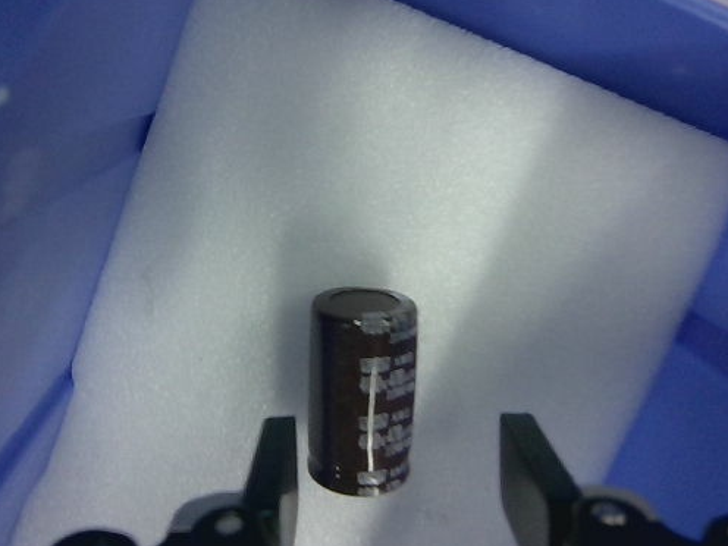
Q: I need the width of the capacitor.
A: Approximately 29 mm
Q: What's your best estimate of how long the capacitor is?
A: Approximately 57 mm
